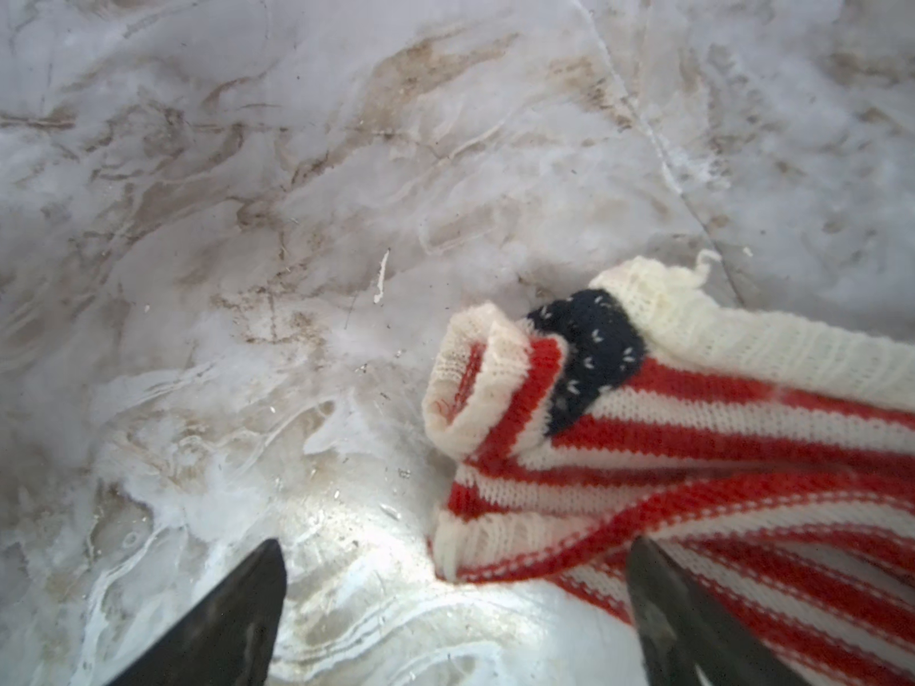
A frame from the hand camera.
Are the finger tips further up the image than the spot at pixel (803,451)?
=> No.
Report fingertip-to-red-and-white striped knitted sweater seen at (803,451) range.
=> The distance from the fingertips to the red-and-white striped knitted sweater is 3.7 inches.
